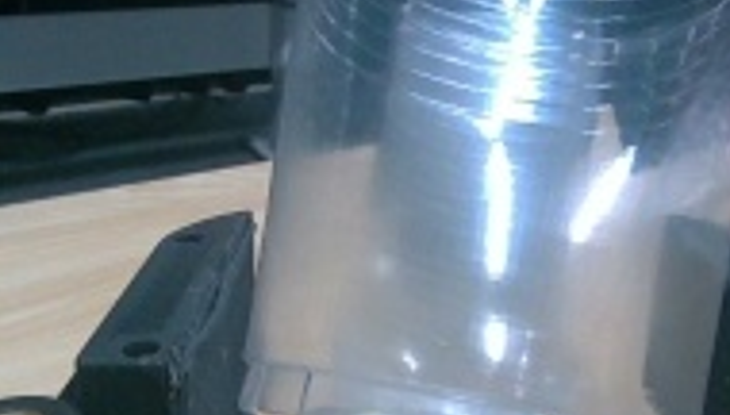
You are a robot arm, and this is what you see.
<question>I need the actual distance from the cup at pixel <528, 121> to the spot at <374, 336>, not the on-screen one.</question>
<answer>0.023 m</answer>
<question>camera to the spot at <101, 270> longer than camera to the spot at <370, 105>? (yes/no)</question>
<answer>yes</answer>
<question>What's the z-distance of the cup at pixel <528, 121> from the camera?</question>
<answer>0.071 m</answer>
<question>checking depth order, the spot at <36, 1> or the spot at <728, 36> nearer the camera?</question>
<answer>the spot at <728, 36></answer>
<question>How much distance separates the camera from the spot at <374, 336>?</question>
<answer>0.073 m</answer>
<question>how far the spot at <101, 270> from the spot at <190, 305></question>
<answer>0.374 m</answer>
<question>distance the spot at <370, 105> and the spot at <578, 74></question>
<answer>0.018 m</answer>
